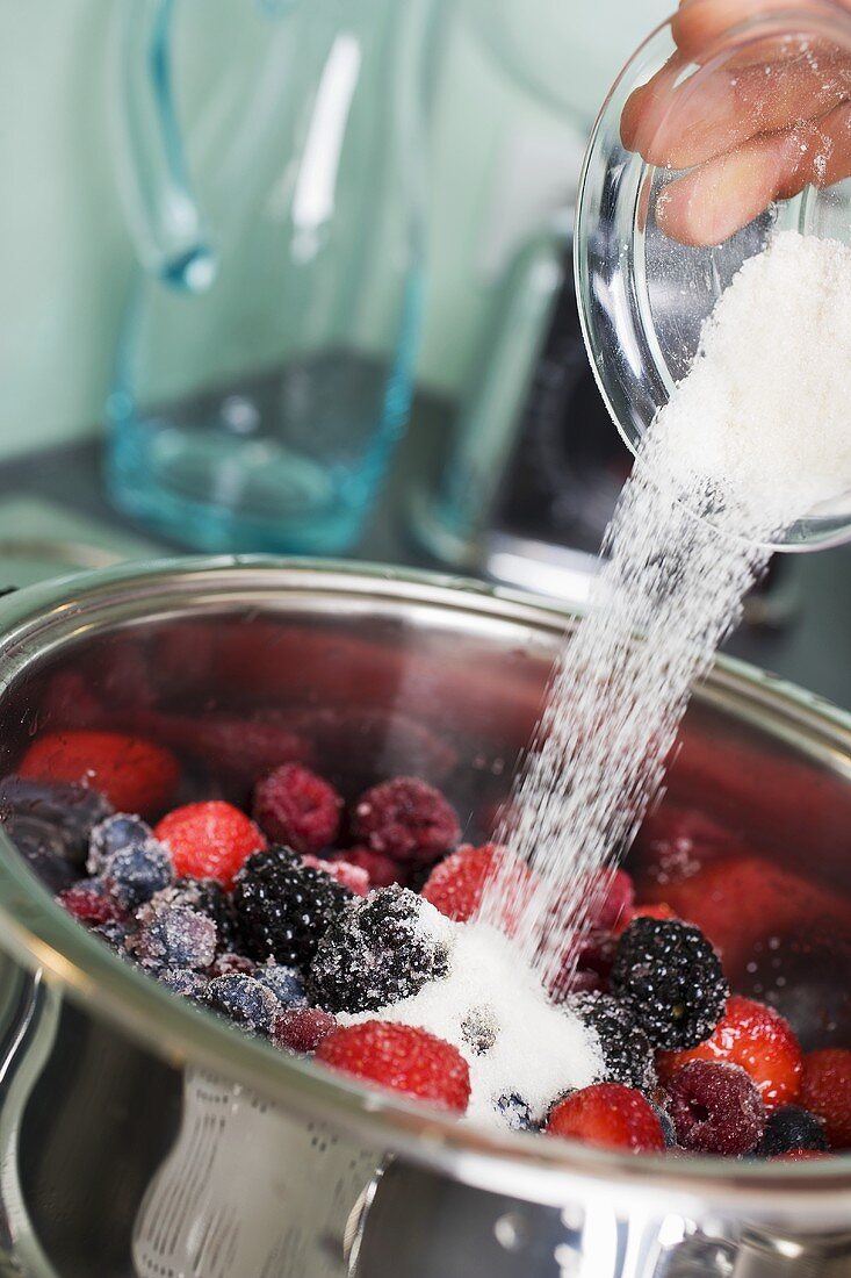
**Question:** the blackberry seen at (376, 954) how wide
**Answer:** about 1.9 cm

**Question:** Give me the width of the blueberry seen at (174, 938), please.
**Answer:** about 1.4 cm

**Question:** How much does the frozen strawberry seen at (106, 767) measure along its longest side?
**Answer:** about 3.0 cm

